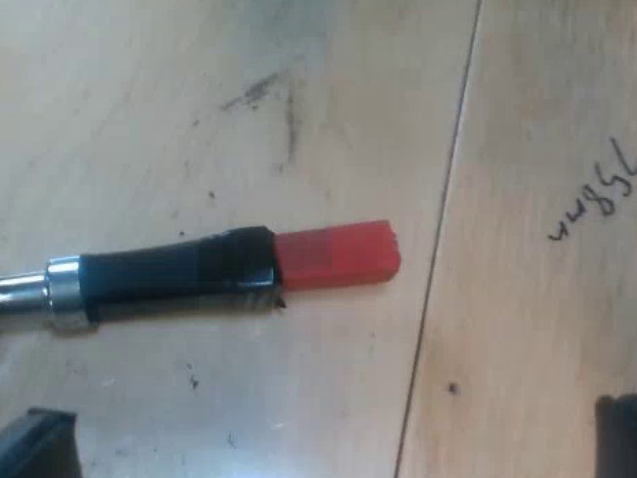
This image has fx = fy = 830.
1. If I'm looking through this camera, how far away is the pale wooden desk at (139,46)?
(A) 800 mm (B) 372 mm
B
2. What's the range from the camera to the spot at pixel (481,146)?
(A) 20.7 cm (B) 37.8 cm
B
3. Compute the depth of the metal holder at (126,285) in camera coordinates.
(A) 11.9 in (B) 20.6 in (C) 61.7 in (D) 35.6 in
A
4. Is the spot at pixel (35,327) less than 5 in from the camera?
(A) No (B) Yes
A
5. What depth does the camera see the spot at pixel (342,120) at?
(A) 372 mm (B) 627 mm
A
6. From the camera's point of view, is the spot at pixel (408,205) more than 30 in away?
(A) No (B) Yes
A
